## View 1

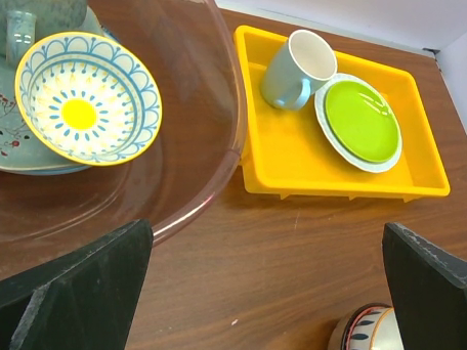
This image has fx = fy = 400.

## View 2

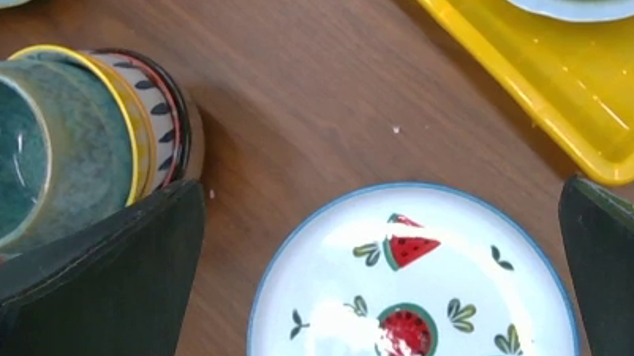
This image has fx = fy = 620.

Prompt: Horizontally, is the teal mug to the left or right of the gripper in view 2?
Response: left

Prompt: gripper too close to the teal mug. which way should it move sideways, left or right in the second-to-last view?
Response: left

